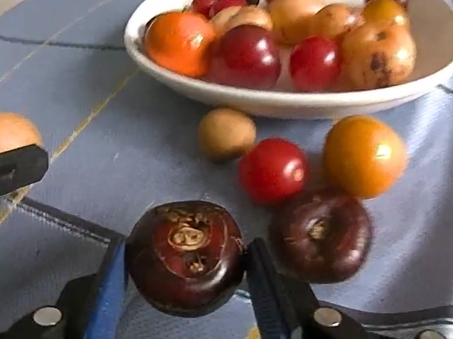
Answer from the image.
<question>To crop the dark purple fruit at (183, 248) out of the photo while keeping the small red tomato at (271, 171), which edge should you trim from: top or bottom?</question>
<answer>bottom</answer>
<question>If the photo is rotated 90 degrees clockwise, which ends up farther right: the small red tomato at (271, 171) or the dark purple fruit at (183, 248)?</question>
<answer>the small red tomato</answer>
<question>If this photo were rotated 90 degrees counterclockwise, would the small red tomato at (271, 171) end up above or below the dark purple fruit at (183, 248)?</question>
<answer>above</answer>
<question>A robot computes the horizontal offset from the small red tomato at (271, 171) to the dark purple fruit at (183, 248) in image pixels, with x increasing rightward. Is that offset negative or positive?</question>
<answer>negative</answer>
